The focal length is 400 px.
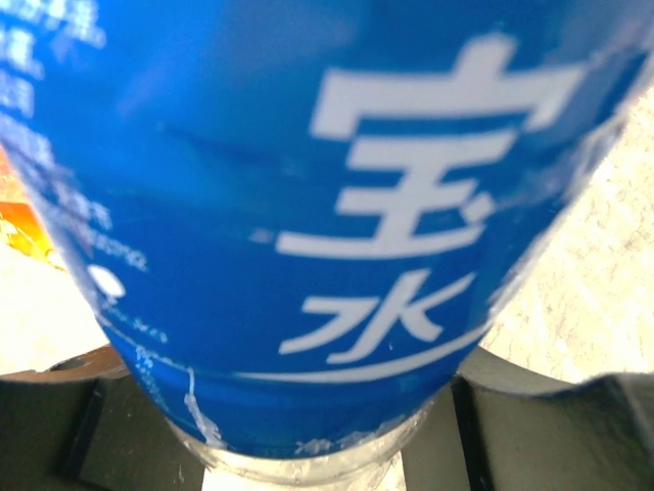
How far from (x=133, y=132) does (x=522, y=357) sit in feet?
1.050

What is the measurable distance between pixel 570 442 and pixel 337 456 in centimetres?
4.2

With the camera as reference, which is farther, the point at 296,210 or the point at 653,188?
the point at 653,188

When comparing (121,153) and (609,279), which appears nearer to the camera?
(121,153)

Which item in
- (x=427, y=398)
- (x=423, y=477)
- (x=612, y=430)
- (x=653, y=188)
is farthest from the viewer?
(x=653, y=188)

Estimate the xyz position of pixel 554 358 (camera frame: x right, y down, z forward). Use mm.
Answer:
(171, 82, 296)

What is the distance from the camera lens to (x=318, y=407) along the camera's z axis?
2.35 inches

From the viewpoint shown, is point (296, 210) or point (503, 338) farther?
point (503, 338)

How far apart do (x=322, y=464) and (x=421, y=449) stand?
0.093 ft

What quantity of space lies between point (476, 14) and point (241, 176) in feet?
0.085

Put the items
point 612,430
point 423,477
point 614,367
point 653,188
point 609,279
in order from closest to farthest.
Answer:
point 612,430 < point 423,477 < point 614,367 < point 609,279 < point 653,188

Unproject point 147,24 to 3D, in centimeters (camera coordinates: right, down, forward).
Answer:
(-1.5, -1.9, 3.4)

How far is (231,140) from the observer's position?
38mm

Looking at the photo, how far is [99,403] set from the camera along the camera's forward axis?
0.062m

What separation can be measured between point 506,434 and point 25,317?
0.346m

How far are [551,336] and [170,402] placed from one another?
315 millimetres

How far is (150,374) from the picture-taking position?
60mm

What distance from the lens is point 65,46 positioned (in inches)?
1.39

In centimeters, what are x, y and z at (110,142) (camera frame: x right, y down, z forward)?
(-2.1, -1.0, 3.9)

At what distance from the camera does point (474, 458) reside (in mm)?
67

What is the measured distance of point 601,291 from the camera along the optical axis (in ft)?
1.064

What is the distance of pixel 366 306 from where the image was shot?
4.9cm

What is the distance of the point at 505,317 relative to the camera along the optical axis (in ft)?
1.020
